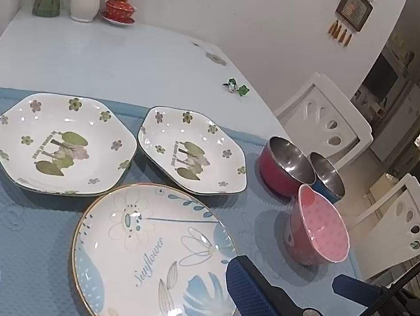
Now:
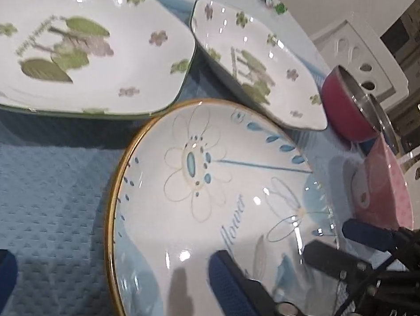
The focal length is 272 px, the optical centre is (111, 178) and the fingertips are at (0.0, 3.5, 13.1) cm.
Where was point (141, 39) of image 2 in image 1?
[106, 146]
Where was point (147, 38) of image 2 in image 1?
[110, 145]
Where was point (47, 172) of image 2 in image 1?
[48, 223]
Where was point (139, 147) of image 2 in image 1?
[91, 211]
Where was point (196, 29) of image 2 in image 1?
[142, 135]
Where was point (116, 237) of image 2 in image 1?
[76, 255]
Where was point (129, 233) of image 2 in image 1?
[85, 253]
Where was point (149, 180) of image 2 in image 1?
[99, 228]
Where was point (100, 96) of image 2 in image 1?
[77, 184]
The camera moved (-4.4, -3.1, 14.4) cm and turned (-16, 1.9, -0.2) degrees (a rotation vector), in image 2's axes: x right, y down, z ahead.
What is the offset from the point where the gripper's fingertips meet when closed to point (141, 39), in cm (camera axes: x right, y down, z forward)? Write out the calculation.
In image 1: (106, 146)
Lens distortion: large, but it mostly cancels out here
Corrected for the turn = (106, 146) rotated by (16, -1.9, 0.2) degrees = (96, 64)
Shift in x = 96 - 141 = -45 px
Pixels from centre = 96 - 111 = -15 px
Depth = (focal length * move right - pixels from centre * move ahead) / shift = (272 * (-4.4) - (-15) * 14.4) / (-45) = (-1196.8 - (-216)) / (-45) = -980.8 / (-45) = 21.8 cm
Right of the camera ≈ 2.7 cm
Down from the camera ≈ -12.3 cm
Offset = (right, down, depth) - fingertips = (2.7, -12.3, 21.8) - (0.0, 3.5, 13.1) = (2.7, -15.8, 8.7) cm
Between the fingers? no
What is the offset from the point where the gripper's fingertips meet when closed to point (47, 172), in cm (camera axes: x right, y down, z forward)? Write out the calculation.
In image 1: (48, 223)
Lens distortion: small
Corrected for the turn = (48, 223) rotated by (16, -1.9, 0.2) degrees = (39, 146)
Shift in y = 146 - 172 = -26 px
Pixels from centre = 146 - 178 = -32 px
Depth = (focal length * move down - pixels from centre * move ahead) / shift = (272 * (-3.1) - (-32) * 14.4) / (-26) = (-843.2 - (-460.8)) / (-26) = -382.4 / (-26) = 14.7 cm
Right of the camera = (x - centre x) * depth / focal length = (47 - 111) * 14.7 / 272 = -3.5 cm
Down from the camera = (y - centre y) * depth / focal length = (172 - 178) * 14.7 / 272 = -0.3 cm
Offset = (right, down, depth) - fingertips = (-3.5, -0.3, 14.7) - (0.0, 3.5, 13.1) = (-3.5, -3.8, 1.6) cm
Between the fingers? no
